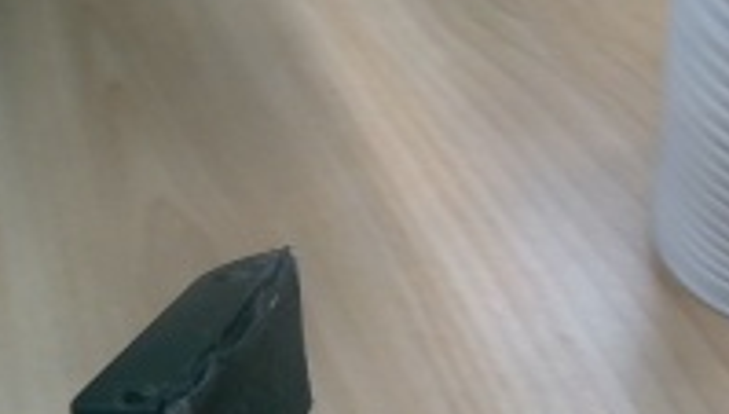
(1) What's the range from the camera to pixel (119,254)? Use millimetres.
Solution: roughly 248 mm
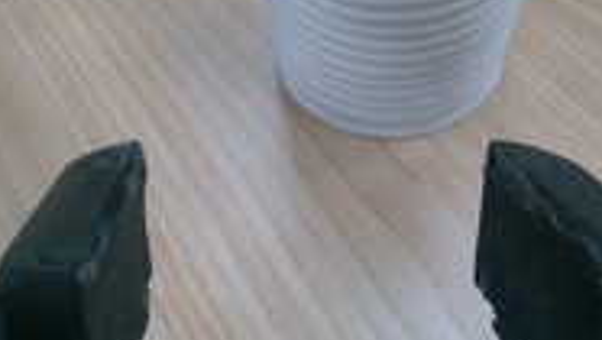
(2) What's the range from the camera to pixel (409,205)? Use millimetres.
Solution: roughly 204 mm
